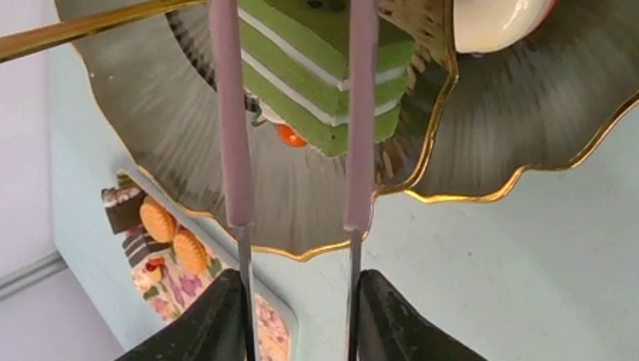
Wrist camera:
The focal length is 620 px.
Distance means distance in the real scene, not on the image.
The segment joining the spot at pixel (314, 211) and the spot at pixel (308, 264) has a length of 277 millimetres.
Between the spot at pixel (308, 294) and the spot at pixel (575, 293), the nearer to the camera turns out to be the spot at pixel (575, 293).
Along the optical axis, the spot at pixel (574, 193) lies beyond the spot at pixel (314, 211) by 70 millimetres.
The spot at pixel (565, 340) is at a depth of 342 millimetres.
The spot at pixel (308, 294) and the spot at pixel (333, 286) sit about 39 millimetres from each other.
